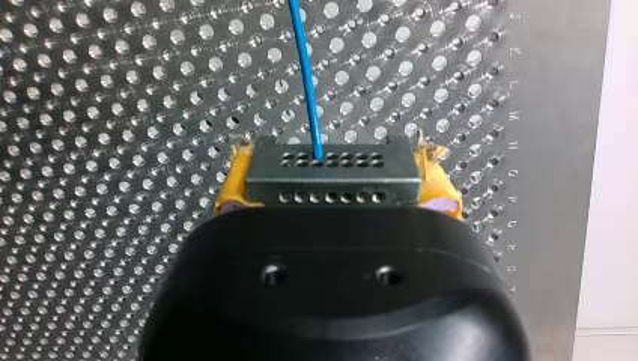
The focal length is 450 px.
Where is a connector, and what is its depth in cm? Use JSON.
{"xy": [331, 169], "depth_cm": 11.5}
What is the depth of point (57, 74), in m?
0.313
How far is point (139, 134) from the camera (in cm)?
32.7
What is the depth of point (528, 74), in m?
0.270
